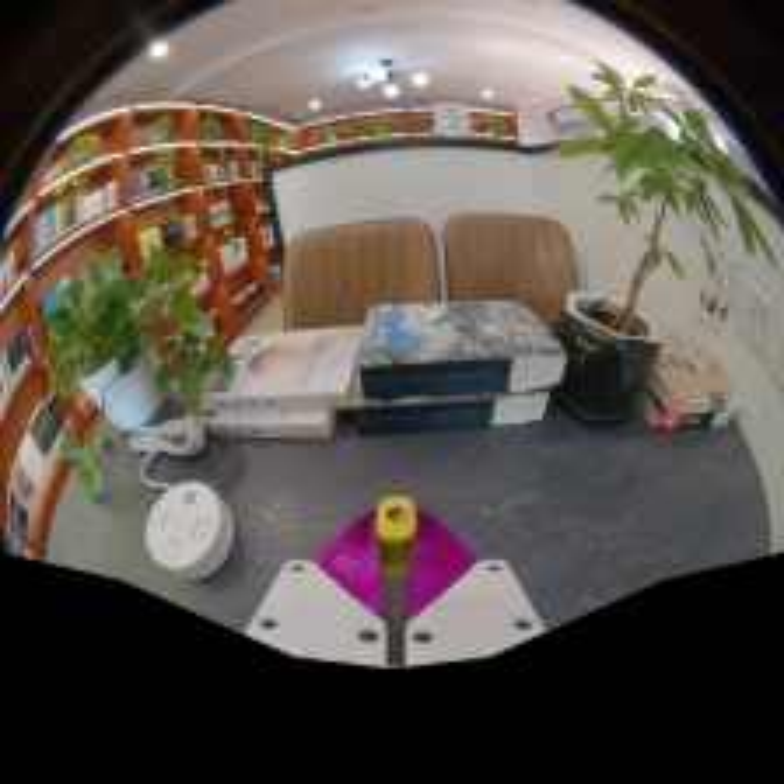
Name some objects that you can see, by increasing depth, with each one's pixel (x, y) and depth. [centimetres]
white round power strip: [190, 530], 20.7 cm
black plant pot: [607, 369], 25.0 cm
thick book: [439, 348], 29.1 cm
thick book: [414, 414], 30.9 cm
white coiled cable: [183, 435], 31.5 cm
thick book: [222, 421], 33.1 cm
thick book: [306, 369], 35.2 cm
brown leather chair: [330, 274], 74.6 cm
brown leather chair: [491, 257], 77.6 cm
green potted plant: [330, 134], 319.8 cm

